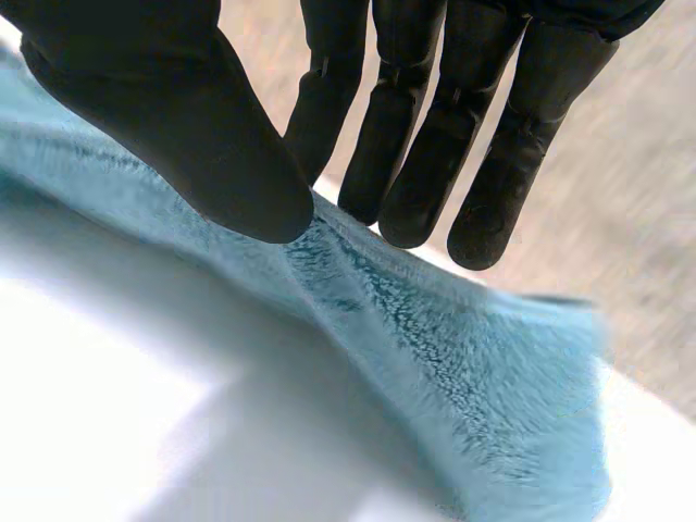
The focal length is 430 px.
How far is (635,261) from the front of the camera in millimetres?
536

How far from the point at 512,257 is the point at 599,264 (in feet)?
0.351

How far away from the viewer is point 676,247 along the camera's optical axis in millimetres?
515

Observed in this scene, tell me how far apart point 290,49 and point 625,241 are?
0.564 metres

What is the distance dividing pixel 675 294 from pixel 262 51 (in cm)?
69.5

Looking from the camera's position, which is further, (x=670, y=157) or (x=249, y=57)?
(x=249, y=57)

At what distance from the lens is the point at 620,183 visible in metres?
0.529

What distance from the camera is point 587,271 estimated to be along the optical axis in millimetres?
561

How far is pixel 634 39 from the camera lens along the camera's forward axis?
49.9cm

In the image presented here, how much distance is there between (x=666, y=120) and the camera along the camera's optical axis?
499 mm

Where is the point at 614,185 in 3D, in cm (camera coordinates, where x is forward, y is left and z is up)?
(53.2, -33.9, 9.0)

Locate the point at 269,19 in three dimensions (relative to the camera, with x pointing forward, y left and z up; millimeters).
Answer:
(695, 123, 389)

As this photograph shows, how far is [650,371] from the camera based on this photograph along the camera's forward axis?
1.803 ft

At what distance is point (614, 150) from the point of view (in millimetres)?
526

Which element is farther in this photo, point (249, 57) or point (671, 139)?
point (249, 57)

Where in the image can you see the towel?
(457, 370)

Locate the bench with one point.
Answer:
(87,413)

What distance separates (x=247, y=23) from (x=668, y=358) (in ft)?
2.605
